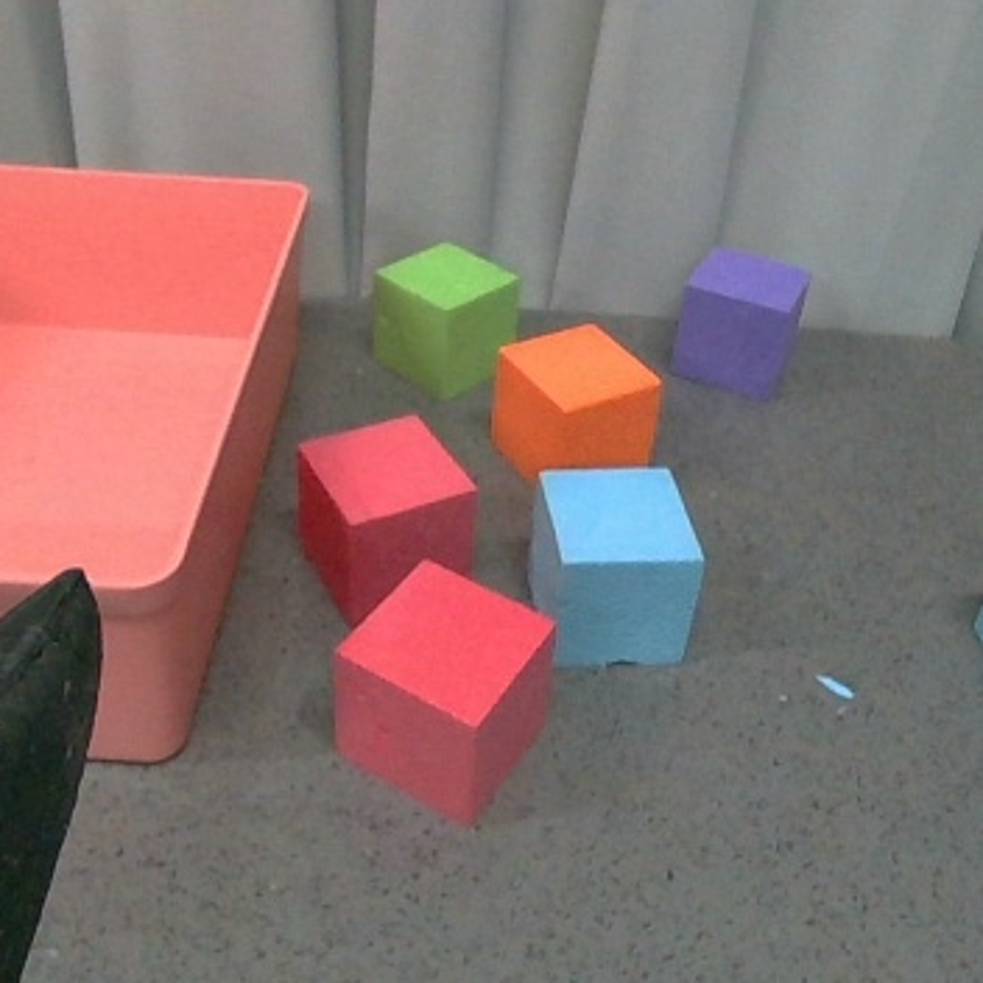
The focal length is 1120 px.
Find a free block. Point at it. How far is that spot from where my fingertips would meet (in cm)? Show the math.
Where the fingertips would meet: at (551, 642), depth ~ 10.2 cm
Free block: at (445, 671), depth ~ 39.1 cm
Ahead = object depth - fingertip depth = 39.1 - 10.2 = 28.9 cm
Right of the fingertips ~ -1.2 cm
Down from the fingertips ~ 7.1 cm
Total distance = sqrt(ahead**2 + right**2 + down**2) = sqrt(28.9**2 + (-1.2)**2 + 7.1**2) = 29.8 cm
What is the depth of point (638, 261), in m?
0.71
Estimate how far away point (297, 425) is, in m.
0.61
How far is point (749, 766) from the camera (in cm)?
43.7
